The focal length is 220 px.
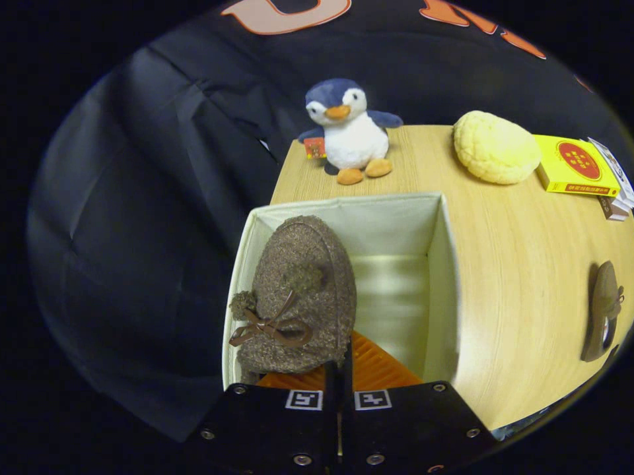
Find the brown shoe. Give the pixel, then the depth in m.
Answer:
(298, 297), 0.116 m

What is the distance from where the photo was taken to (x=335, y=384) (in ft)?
0.240

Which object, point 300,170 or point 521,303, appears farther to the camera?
point 300,170

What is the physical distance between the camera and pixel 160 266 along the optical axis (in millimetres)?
494

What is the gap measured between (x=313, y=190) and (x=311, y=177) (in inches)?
1.65

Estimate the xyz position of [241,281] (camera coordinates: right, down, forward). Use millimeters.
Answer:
(-74, 48, 197)

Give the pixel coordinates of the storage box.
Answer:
[443,264]

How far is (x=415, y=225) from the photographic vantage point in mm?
200

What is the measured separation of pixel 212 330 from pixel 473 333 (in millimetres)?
722

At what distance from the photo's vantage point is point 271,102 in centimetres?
56.9

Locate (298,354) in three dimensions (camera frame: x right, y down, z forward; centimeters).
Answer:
(-1.1, 6.7, 9.3)

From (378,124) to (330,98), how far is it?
0.104m

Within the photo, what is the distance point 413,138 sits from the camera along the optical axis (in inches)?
16.07

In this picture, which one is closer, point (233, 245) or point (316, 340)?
point (316, 340)

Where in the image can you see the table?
[526, 277]

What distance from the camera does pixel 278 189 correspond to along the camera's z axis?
1.549 ft

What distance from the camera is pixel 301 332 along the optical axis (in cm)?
10.2

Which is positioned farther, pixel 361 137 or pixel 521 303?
pixel 361 137

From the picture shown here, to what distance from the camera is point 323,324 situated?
10.5 cm

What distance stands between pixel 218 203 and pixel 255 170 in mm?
192
